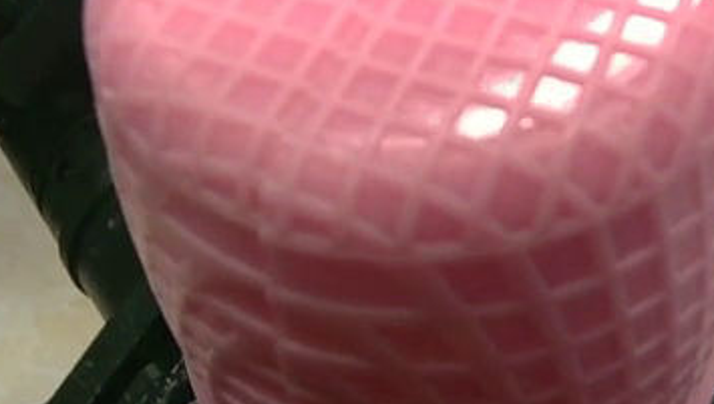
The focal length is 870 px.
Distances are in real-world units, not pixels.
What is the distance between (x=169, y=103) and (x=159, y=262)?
0.044 feet

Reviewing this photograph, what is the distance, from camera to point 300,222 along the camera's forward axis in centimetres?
5.4

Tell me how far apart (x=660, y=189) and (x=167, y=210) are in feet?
0.11

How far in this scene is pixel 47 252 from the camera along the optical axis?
1.509 feet

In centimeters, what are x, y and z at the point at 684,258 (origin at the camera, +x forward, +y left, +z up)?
(5.8, -2.3, -0.4)

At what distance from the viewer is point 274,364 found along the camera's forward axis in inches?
2.45

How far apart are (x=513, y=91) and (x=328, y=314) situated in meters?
0.02

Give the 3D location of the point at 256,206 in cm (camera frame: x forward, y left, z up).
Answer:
(5.5, 0.6, 0.0)

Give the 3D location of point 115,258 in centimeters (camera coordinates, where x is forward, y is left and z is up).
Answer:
(22.5, 5.7, -1.4)

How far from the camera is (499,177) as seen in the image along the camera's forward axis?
5.1 cm

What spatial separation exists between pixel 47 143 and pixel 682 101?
0.22 m

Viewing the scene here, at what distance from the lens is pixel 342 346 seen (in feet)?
0.19

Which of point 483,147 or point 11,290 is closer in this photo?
point 483,147

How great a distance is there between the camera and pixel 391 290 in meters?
0.05

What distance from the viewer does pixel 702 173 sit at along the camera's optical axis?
55 mm

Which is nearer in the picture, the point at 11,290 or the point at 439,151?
the point at 439,151

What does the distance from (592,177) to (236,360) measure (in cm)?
2.9

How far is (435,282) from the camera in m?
0.05

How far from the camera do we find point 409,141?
0.170 feet
